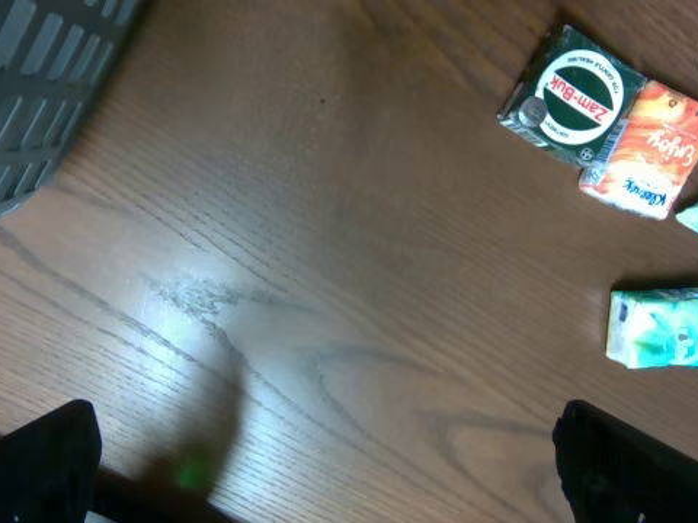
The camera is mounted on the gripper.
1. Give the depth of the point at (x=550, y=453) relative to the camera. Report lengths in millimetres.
380
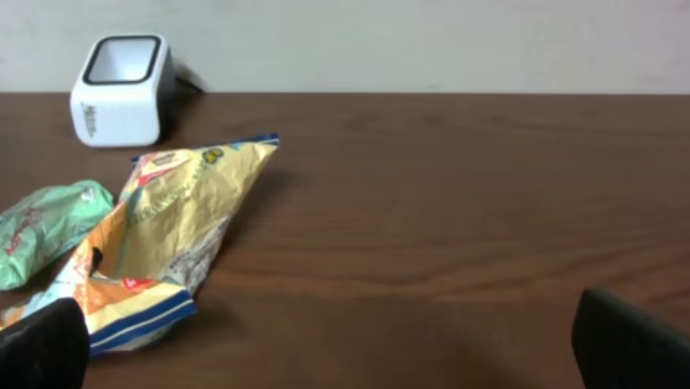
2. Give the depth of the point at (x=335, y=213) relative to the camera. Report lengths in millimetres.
395
